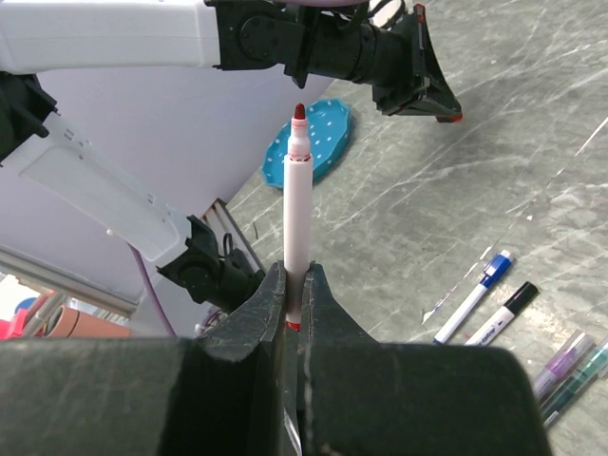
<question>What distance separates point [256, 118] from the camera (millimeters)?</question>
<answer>Approximately 758 mm.</answer>
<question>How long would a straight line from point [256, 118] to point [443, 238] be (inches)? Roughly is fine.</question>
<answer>About 19 in apart.</answer>
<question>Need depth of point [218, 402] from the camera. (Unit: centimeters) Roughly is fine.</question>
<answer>About 5 cm.</answer>
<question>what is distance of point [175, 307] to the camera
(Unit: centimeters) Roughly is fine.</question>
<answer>70 cm or so.</answer>
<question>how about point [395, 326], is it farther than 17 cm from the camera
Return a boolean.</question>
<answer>True</answer>
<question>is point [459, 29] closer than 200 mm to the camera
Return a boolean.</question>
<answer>False</answer>
